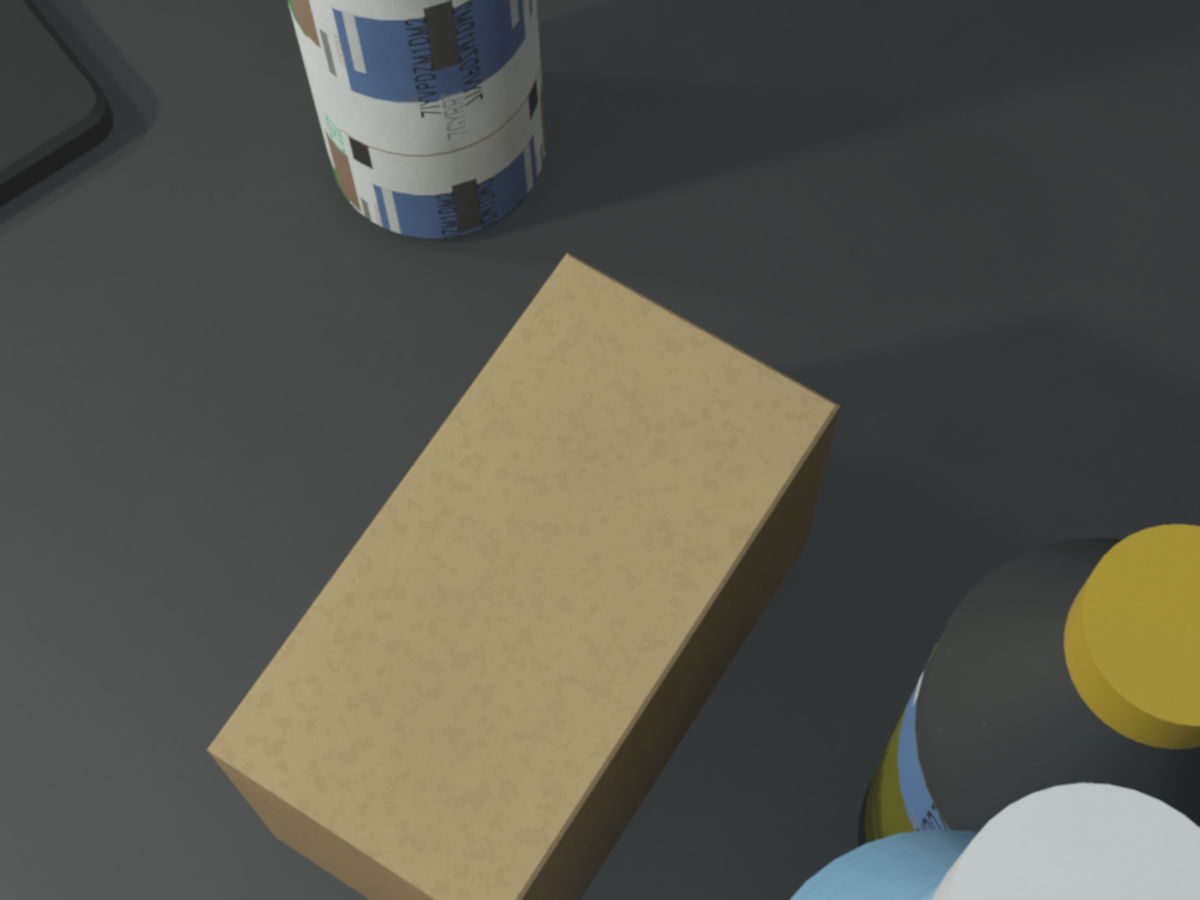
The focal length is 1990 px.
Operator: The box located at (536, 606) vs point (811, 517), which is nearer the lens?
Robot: the box located at (536, 606)
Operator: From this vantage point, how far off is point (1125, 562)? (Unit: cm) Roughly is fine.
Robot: 29 centimeters
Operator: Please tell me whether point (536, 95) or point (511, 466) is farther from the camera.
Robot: point (536, 95)
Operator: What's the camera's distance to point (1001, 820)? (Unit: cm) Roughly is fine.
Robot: 20 centimeters
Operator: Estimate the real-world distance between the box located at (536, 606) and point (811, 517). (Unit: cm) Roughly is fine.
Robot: 9 centimeters
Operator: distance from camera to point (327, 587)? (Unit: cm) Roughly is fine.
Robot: 37 centimeters
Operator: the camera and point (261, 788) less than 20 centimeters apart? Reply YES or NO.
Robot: NO
